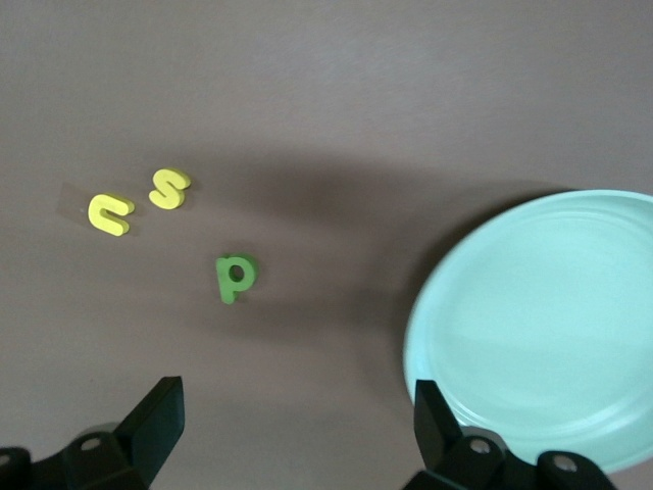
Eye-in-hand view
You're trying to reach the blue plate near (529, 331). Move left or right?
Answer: I'm going with right.
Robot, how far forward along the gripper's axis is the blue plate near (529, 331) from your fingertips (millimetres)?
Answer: Approximately 91mm.
